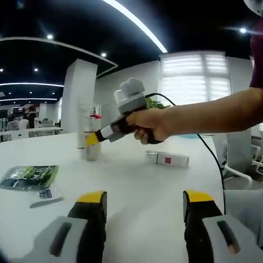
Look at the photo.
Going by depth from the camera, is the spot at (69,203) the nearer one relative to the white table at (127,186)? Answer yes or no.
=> yes
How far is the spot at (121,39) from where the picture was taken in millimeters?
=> 2082 millimetres
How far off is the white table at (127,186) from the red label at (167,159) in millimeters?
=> 137 millimetres
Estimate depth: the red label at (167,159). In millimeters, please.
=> 272 millimetres
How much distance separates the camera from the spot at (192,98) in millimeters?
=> 2163 millimetres
